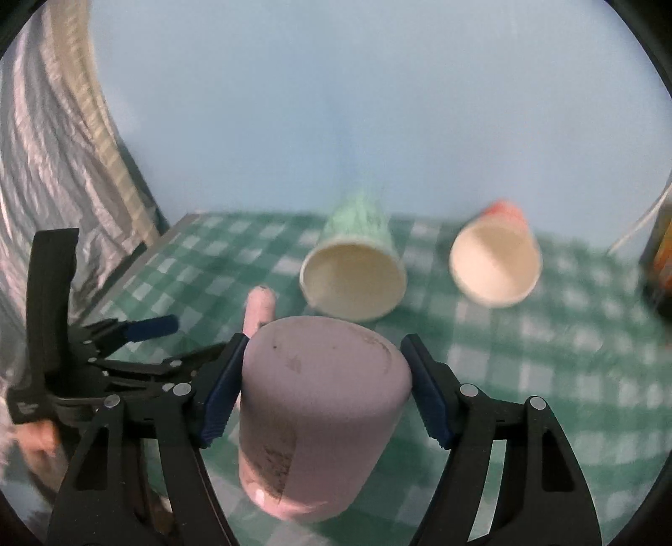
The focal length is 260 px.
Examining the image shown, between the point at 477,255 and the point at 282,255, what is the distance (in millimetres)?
229

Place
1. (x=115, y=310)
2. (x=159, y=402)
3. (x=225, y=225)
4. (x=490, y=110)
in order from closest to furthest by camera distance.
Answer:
1. (x=159, y=402)
2. (x=490, y=110)
3. (x=115, y=310)
4. (x=225, y=225)

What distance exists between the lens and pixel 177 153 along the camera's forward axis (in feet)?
1.283

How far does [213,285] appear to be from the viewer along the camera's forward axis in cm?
29.6

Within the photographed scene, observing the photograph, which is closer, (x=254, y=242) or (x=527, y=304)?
(x=527, y=304)

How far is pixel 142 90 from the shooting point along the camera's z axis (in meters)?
0.303

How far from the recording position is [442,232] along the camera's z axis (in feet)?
0.993

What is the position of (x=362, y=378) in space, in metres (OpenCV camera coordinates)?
(0.012, 0.035, 0.082)

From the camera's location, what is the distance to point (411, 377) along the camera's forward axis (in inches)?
3.67

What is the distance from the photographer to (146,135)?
37.9cm

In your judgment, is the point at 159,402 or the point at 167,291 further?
the point at 167,291

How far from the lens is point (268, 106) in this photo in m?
0.285

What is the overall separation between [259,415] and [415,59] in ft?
1.029

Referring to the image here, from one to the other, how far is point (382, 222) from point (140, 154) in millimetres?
549

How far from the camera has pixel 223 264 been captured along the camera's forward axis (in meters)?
0.324

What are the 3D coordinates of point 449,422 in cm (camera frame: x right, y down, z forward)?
(3.7, 4.5, 6.3)

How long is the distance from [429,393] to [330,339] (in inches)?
1.73

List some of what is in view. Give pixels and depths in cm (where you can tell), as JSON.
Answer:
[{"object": "pink cup", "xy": [319, 420], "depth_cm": 6.9}, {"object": "checked worktop", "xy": [546, 378]}]
